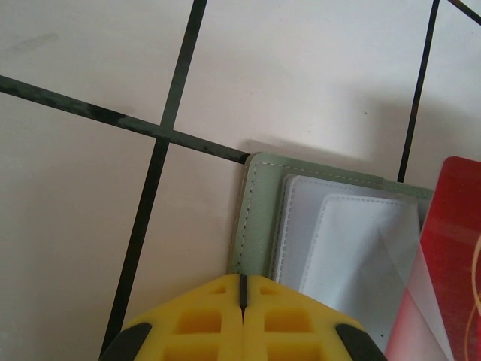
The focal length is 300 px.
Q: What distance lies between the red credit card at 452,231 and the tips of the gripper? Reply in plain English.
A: Distance from the claw tips to the red credit card at 452,231 is estimated at 65 mm.
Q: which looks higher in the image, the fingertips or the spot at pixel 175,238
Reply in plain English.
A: The spot at pixel 175,238 is higher in the image.
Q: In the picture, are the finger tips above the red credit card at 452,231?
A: No.
